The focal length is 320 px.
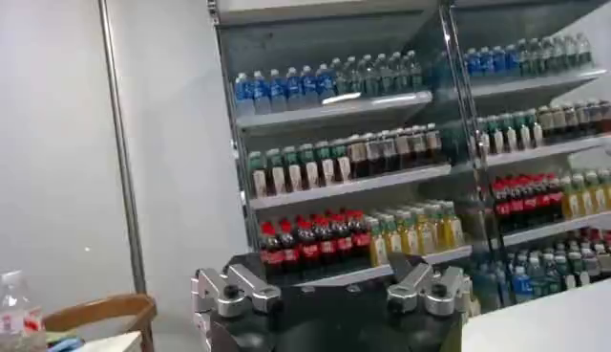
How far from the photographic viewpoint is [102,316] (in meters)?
1.377

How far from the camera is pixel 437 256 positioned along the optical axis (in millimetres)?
1300

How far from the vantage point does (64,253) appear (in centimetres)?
165.8

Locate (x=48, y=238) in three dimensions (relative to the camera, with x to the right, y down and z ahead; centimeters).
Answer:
(-137.0, 31.0, 165.6)

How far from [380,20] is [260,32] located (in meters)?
0.537

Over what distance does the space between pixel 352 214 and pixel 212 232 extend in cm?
84.0

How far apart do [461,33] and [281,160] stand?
1126 millimetres

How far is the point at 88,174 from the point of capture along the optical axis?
170.7cm

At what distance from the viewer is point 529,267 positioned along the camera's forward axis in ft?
4.583

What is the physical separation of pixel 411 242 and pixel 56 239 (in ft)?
5.920

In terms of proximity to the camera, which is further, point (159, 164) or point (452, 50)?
point (159, 164)

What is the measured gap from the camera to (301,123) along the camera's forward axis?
141.9 centimetres

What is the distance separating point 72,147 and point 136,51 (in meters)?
0.646

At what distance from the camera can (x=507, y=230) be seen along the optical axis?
1417mm

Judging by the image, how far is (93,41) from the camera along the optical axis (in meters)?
1.774

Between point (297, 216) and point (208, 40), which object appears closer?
point (297, 216)

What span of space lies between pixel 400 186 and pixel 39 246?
6.388ft

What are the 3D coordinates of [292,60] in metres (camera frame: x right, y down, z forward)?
(-0.068, -0.584, 1.545)

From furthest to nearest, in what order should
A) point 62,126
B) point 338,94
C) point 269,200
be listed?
point 62,126, point 338,94, point 269,200

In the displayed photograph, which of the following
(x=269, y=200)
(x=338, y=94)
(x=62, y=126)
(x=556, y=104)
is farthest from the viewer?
(x=556, y=104)

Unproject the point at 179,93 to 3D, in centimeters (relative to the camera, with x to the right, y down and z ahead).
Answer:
(-72.5, -49.6, 179.9)

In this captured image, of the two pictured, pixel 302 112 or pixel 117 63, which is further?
pixel 117 63

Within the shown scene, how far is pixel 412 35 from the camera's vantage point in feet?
4.980
